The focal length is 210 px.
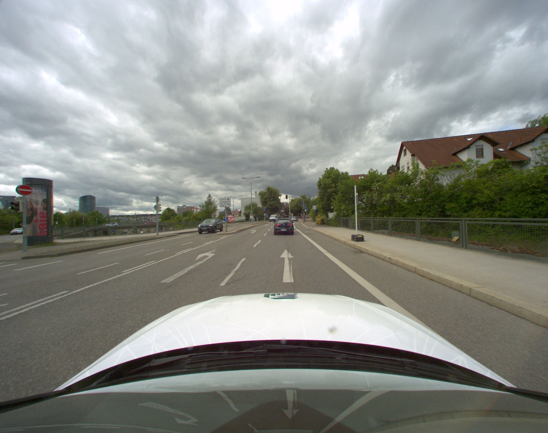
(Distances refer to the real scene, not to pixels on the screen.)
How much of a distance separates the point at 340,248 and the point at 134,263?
8741 millimetres

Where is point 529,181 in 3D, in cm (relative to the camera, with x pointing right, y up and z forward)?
(1577, 210, 1286)

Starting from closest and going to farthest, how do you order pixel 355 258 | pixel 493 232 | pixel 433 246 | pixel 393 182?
pixel 355 258 < pixel 433 246 < pixel 493 232 < pixel 393 182

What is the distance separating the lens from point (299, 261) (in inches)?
280

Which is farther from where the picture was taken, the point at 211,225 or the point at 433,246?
the point at 211,225

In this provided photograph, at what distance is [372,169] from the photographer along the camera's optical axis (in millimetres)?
21320

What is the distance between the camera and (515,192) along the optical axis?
1389 centimetres

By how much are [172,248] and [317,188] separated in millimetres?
21234

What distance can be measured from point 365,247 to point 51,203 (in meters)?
22.1

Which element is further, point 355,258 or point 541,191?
point 541,191

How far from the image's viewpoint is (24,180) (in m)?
14.5

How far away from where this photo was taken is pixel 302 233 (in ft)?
63.8

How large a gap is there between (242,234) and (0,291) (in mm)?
15123

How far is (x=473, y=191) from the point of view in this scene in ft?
52.2

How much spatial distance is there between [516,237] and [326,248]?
1432 centimetres

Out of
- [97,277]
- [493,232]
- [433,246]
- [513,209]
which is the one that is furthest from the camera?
[493,232]

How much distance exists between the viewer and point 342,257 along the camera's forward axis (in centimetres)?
778

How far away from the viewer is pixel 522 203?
13.3 m

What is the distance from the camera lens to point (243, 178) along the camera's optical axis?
118 ft

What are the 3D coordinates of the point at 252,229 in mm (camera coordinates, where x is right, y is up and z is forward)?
(-3101, -1798, 25395)

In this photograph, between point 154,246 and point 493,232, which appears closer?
point 154,246

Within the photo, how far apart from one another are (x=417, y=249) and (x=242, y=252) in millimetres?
6982

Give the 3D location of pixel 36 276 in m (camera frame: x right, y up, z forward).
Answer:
(-7.33, -1.83, 6.23)
